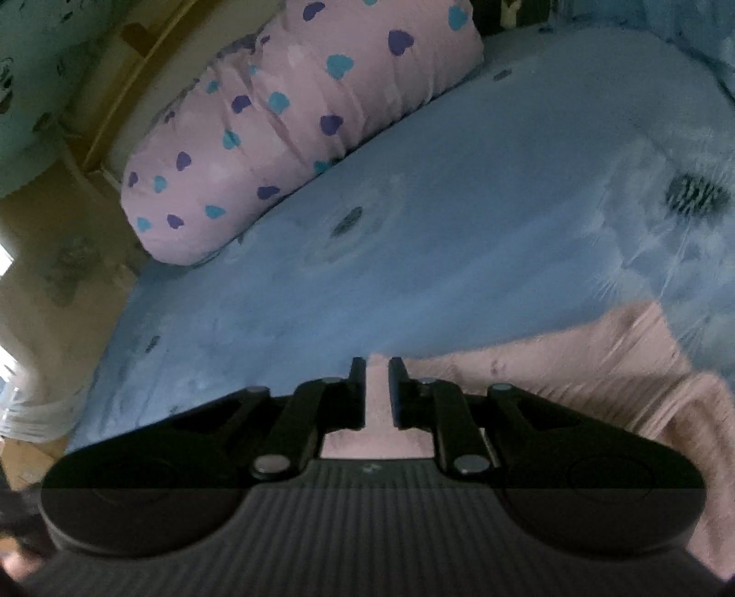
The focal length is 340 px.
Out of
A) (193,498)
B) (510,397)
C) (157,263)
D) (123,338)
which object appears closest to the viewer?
(193,498)

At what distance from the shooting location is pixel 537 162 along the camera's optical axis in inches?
10.66

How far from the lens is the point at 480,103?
1.430 ft

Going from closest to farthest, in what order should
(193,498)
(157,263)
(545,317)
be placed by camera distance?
(193,498) → (545,317) → (157,263)

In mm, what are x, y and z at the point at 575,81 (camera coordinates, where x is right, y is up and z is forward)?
(251, 248, 314)

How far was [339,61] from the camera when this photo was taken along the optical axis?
465mm

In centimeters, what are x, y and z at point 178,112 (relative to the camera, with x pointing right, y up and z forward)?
(-43.5, 37.9, 60.9)

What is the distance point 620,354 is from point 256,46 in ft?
2.444

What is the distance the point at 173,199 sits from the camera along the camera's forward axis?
63.3 centimetres

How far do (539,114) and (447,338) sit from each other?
28.4 cm

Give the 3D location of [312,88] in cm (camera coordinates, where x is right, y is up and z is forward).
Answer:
(-9.8, 31.9, 49.6)

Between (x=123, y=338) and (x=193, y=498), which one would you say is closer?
(x=193, y=498)

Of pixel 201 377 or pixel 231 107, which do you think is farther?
pixel 231 107

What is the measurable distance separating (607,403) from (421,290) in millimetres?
174

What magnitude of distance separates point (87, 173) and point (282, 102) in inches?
49.50

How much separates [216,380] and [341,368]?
0.216m

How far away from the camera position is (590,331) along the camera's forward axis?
140mm

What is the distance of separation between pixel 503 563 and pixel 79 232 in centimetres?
155.3

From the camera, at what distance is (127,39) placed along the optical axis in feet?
2.338

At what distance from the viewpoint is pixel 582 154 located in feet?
0.775

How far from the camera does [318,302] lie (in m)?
0.353

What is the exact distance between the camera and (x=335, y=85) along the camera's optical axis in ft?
1.615

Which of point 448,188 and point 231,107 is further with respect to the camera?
point 231,107
